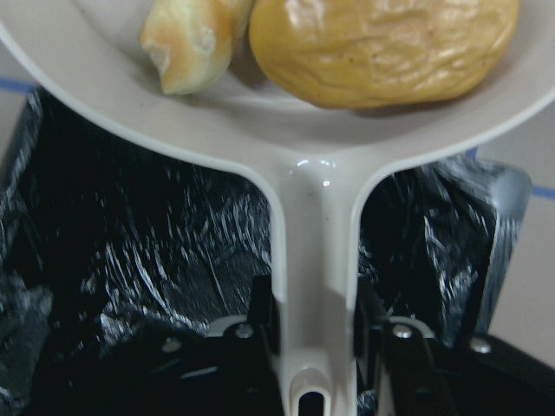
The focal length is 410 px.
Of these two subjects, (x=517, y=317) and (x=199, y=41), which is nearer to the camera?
(x=199, y=41)

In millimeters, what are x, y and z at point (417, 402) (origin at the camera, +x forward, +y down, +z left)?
(83, 40, -27)

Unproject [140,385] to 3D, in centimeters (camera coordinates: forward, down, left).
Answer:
(9.0, 4.0, 3.2)

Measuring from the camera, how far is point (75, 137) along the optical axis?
0.903ft

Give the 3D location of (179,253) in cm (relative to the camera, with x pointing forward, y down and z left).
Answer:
(30.2, 3.5, 7.9)

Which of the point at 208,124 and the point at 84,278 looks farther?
the point at 84,278

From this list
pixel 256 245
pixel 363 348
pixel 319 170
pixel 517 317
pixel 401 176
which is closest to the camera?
pixel 363 348

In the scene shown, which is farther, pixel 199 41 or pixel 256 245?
pixel 256 245

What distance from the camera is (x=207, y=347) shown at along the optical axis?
103 mm

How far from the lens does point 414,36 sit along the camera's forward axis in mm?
143

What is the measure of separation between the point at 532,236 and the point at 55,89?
416mm

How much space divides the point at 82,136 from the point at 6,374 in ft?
0.611

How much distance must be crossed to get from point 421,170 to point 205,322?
0.195 m

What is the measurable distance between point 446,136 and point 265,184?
6.8 centimetres

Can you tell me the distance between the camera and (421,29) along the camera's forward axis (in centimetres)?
14.3

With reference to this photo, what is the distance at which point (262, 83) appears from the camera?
0.185 m

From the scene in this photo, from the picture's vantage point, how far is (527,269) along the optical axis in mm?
399

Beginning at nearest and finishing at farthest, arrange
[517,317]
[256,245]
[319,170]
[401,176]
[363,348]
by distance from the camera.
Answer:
[363,348]
[319,170]
[401,176]
[256,245]
[517,317]

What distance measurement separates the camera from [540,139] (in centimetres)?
37.7

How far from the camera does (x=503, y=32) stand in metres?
0.150

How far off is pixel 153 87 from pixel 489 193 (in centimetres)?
22.9

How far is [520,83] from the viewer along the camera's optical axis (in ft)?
0.498

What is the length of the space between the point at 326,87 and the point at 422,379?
4.17 inches
